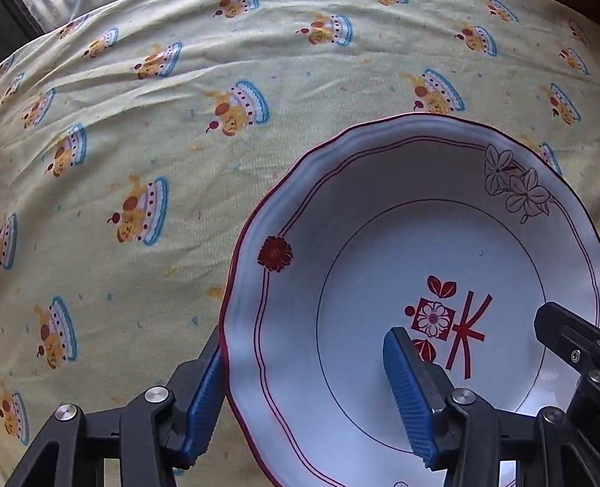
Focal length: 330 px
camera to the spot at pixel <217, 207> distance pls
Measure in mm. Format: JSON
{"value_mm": 153}
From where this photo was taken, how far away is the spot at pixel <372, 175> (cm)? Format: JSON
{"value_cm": 12.5}
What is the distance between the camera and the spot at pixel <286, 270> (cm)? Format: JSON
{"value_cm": 11.3}
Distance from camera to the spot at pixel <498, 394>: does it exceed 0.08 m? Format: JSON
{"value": true}
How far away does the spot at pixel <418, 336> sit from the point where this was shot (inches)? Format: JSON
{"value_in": 4.9}
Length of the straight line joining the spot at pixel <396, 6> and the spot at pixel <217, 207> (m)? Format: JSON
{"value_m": 0.203}
